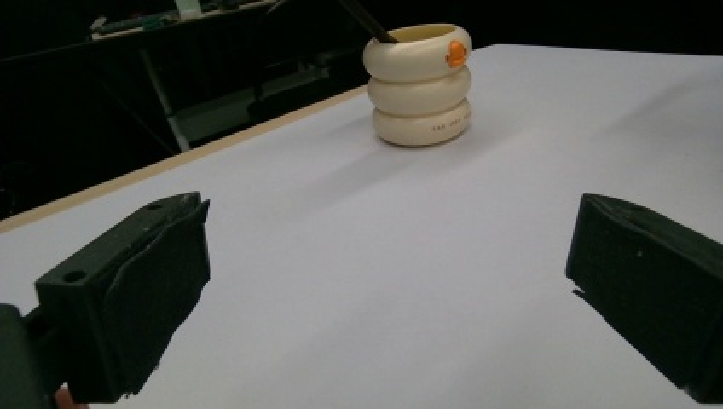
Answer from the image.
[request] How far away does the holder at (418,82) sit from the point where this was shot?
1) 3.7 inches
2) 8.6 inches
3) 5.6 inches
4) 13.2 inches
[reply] 4) 13.2 inches
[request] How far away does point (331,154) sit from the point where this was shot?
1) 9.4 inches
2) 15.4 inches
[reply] 2) 15.4 inches
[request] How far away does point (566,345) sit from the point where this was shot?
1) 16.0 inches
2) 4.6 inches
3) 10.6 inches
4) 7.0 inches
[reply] 4) 7.0 inches
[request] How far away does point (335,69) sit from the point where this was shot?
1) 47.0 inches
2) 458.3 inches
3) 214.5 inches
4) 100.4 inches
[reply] 1) 47.0 inches
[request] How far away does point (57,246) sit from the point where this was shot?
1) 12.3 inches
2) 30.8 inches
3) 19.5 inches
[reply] 1) 12.3 inches
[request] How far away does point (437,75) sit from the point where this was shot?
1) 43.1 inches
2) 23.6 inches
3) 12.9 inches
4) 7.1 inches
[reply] 3) 12.9 inches
